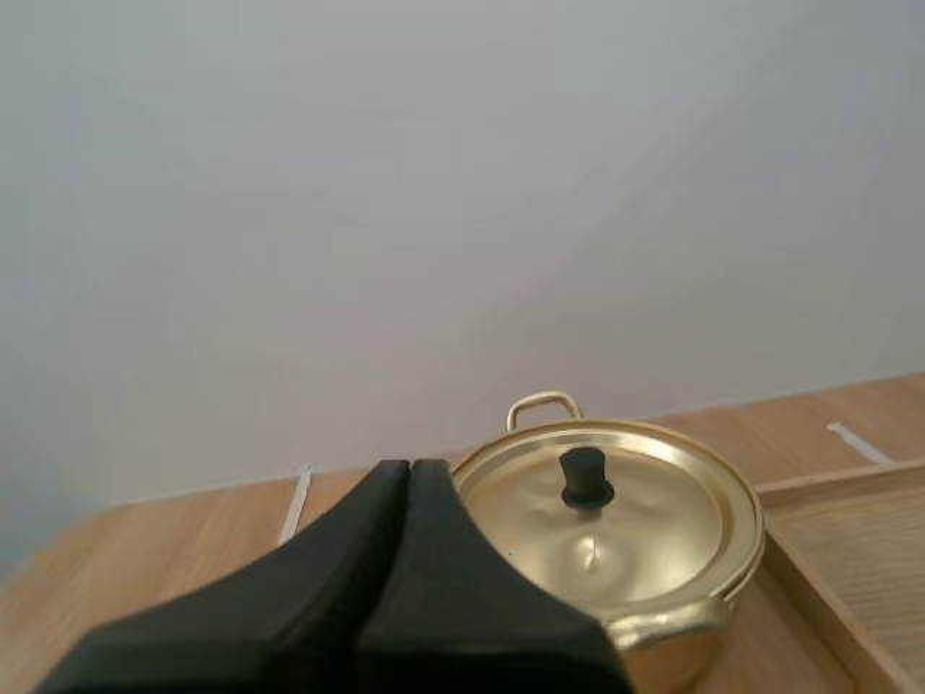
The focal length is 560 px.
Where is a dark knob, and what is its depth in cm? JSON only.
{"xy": [588, 490], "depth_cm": 28.7}
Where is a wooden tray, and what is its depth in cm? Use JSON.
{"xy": [846, 531], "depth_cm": 33.4}
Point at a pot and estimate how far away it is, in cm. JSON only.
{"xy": [622, 516], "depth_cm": 27.8}
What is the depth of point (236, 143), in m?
0.41
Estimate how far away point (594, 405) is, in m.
0.51
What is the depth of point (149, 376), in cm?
47.2
